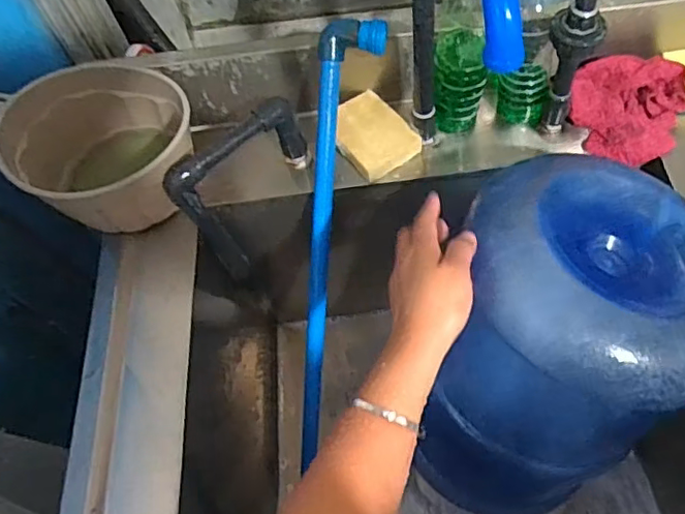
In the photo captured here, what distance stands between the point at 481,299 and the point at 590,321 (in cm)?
8.8

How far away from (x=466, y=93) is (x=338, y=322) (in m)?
0.471

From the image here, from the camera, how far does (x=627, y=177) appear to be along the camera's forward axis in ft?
1.702

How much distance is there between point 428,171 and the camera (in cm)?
69.0

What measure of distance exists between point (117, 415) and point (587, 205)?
475mm

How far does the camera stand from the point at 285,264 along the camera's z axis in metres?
0.811

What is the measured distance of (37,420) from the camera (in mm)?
797

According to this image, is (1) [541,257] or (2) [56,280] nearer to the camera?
(1) [541,257]

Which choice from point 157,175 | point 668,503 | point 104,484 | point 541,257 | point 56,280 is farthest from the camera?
point 56,280

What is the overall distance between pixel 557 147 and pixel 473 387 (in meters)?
0.317

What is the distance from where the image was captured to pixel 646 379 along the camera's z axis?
0.399 m

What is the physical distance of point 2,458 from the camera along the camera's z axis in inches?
25.92

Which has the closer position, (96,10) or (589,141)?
(589,141)

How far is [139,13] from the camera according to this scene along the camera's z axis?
69.4cm

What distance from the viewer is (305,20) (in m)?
0.763

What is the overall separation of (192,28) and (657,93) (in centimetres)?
58.1

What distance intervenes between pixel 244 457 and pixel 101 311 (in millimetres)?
359

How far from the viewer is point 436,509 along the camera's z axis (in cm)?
79.6

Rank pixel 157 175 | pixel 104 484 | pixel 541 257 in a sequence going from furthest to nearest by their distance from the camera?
pixel 157 175, pixel 104 484, pixel 541 257

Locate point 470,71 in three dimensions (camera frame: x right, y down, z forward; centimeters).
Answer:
(13.8, -19.9, 60.6)

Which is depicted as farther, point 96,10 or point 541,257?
point 96,10

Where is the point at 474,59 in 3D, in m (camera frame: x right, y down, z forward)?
(0.141, -0.210, 0.598)

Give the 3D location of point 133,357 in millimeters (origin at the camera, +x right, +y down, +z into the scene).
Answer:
(-202, 98, 596)
